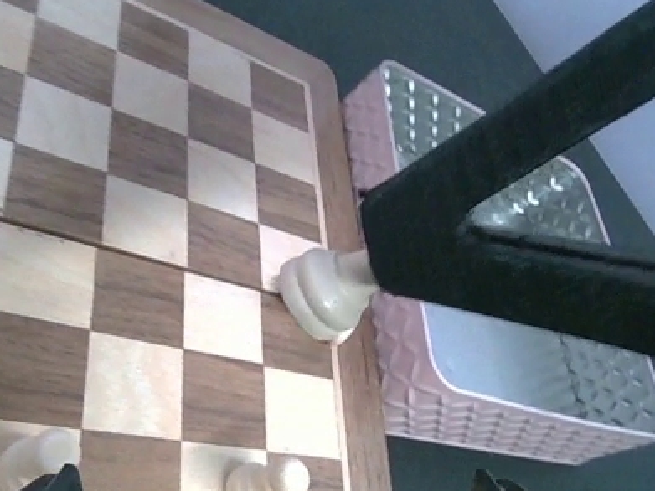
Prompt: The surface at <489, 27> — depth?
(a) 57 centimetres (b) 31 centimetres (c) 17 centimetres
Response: (a) 57 centimetres

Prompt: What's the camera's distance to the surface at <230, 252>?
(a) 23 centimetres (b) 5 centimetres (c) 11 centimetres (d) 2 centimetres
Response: (a) 23 centimetres

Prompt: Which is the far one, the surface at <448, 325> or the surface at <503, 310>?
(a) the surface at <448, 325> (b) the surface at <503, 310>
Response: (a) the surface at <448, 325>

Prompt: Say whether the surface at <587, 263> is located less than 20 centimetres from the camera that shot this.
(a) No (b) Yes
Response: (b) Yes

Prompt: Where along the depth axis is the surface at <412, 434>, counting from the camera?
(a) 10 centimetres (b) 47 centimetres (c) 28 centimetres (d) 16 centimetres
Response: (c) 28 centimetres

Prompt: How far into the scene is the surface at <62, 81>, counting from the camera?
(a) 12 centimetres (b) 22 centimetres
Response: (b) 22 centimetres

